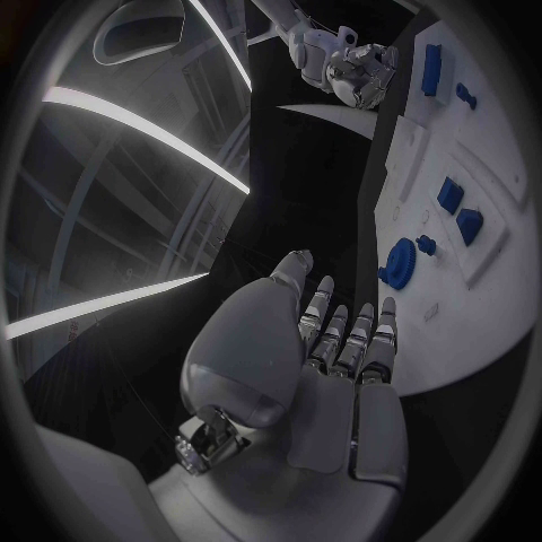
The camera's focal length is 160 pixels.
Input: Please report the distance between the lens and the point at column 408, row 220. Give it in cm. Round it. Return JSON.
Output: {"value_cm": 17}
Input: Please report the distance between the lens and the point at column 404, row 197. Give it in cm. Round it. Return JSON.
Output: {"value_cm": 18}
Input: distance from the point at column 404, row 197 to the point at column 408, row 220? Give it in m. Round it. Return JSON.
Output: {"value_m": 0.04}
